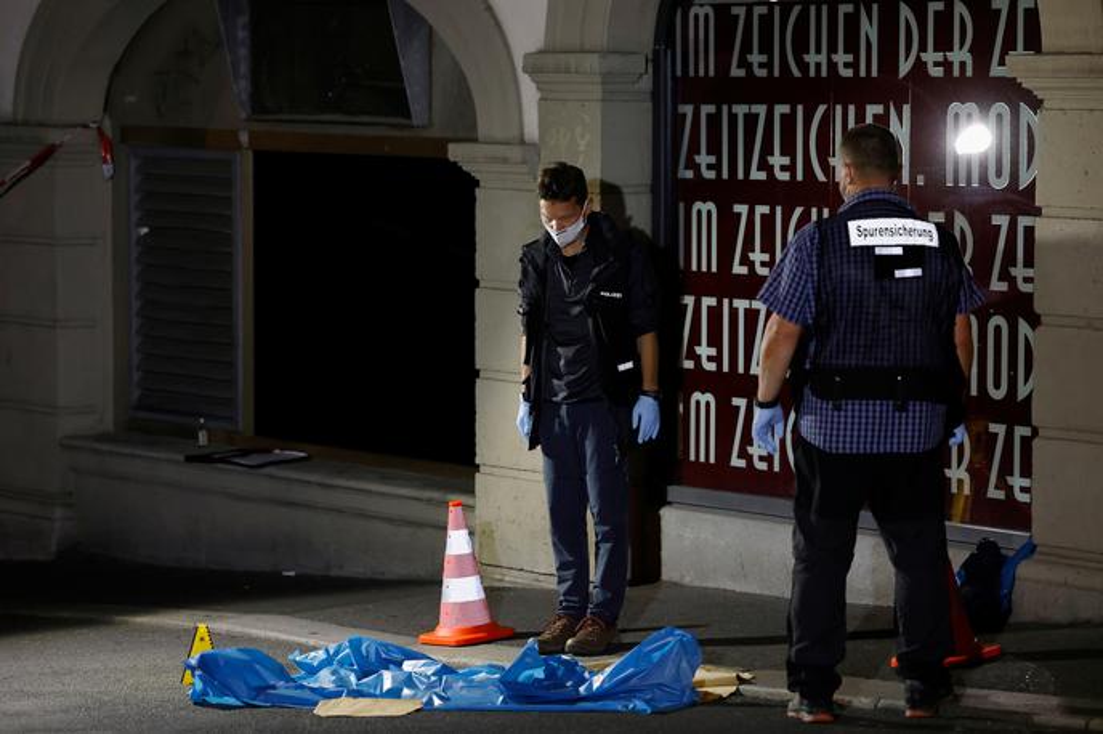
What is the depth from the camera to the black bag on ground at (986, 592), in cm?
1768.7
